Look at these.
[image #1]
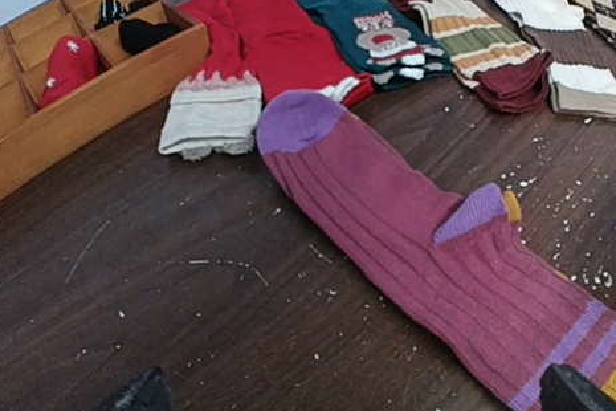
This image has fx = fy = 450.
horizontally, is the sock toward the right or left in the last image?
right

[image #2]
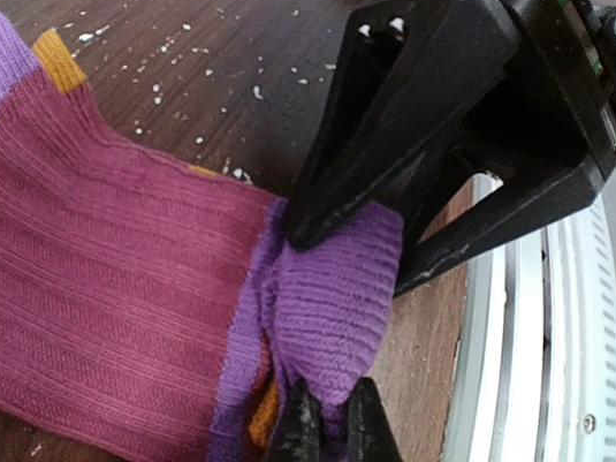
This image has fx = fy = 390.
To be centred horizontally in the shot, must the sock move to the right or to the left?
right

